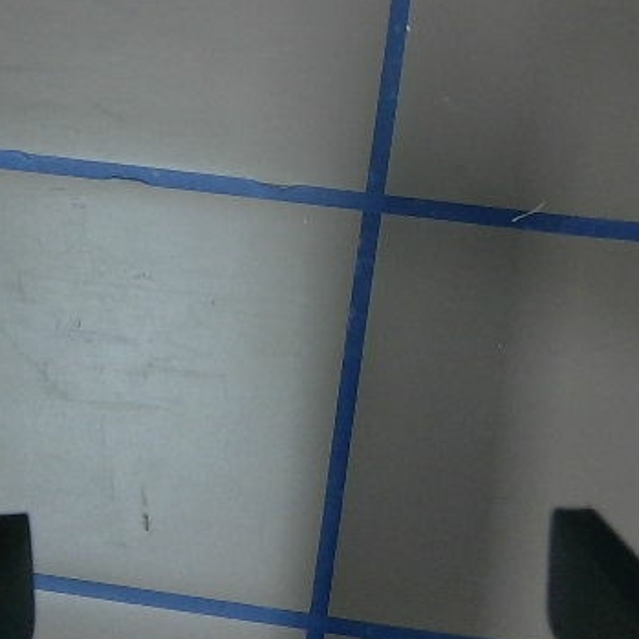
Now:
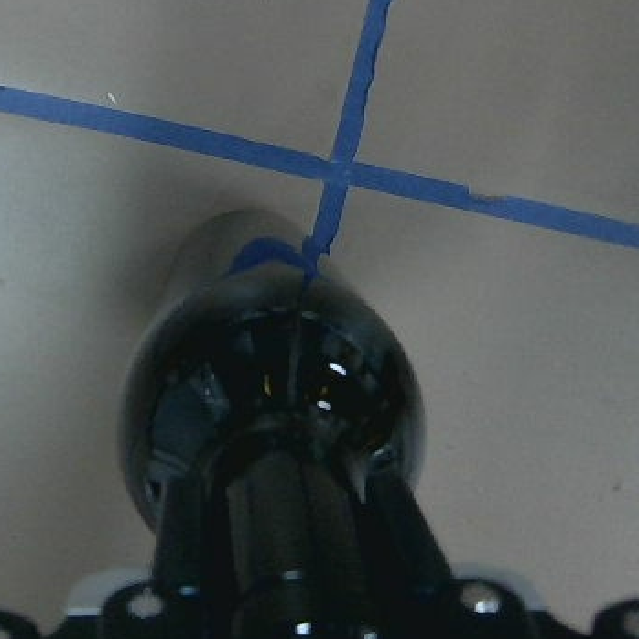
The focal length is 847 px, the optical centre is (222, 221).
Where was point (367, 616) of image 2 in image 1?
on the gripper
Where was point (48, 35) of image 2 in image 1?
[604, 174]
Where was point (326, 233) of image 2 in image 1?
out of view
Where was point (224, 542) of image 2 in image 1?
moved
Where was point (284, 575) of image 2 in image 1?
moved
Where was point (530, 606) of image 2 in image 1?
on the gripper
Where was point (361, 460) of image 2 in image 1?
out of view
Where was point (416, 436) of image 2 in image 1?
out of view
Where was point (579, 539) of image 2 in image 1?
out of view
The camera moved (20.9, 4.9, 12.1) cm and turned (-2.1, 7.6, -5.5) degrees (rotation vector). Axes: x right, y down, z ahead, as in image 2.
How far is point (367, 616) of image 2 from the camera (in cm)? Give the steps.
Same point in image 1: it moves with the camera, so can't triangulate
Depth by eye ≈ 11.7 cm
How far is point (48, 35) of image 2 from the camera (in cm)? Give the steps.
Same point in image 1: (604, 174)
Lens distortion: small
With the camera's turn undone = (604, 174) rotated by (2.1, -7.6, 5.5) degrees = (480, 176)
Parallax in x = 480 − 48 = 432 px
Pixels from centre = 480 − 222 = 258 px
Depth = (focal length × move right − pixels from centre × move ahead) / parallax = (847 × 20.9 − 258 × 12.1) / 432 = (17702.3 − 3121.8) / 432 = 14580.5 / 432 = 33.8 cm
